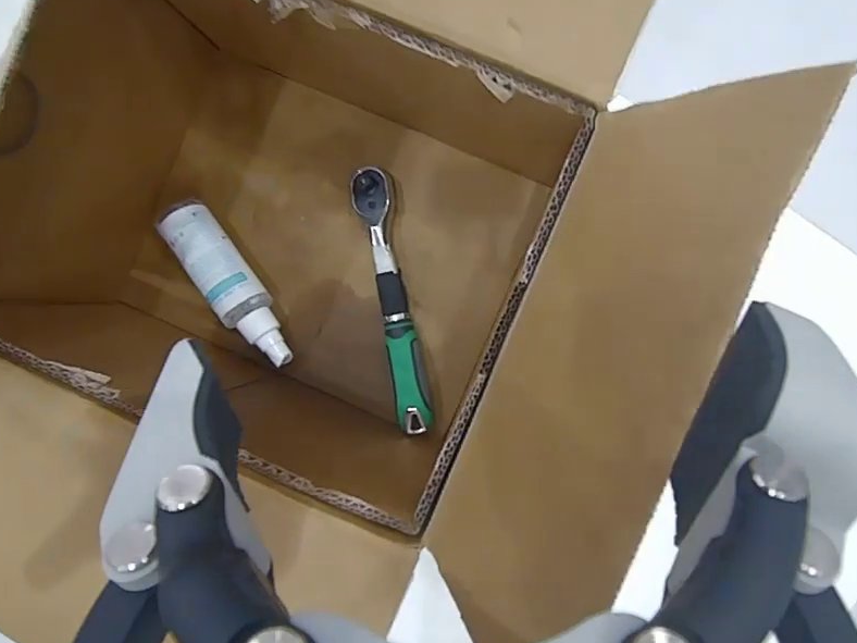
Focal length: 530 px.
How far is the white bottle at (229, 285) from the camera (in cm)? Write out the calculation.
Physical span ≈ 13.7 cm
Edge pixels: (174, 206), (285, 364)
Span in the image = √((285 - 174)² + (364 - 206)²) = 193 px
Depth = focal length · physical span / span in the image = 530 · 13.7 / 193 = 37.6 cm
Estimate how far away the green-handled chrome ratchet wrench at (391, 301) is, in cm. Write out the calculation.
Physical span ≈ 20.1 cm
Edge pixels: (366, 167), (416, 433)
Span in the image = √((416 - 366)² + (433 - 167)²) = 271 px
Depth = focal length · physical span / span in the image = 530 · 20.1 / 271 = 39.3 cm
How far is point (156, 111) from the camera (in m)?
0.372
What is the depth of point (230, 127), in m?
0.410
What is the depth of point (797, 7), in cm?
102.4
